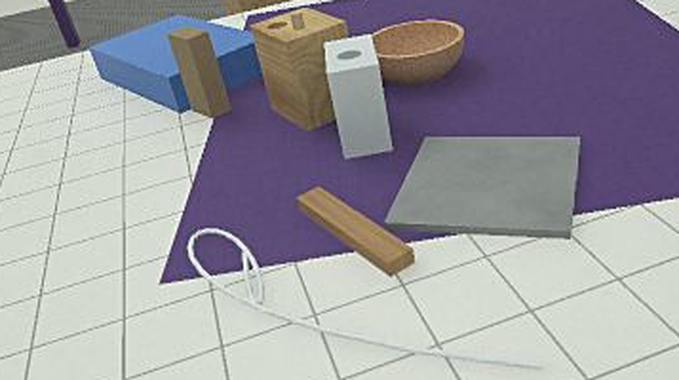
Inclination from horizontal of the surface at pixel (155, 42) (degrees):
0
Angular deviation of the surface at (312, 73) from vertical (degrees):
0
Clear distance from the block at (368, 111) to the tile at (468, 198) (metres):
0.023
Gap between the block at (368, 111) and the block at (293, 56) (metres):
0.007
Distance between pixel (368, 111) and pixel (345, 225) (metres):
0.106
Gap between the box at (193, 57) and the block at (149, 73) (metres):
0.007
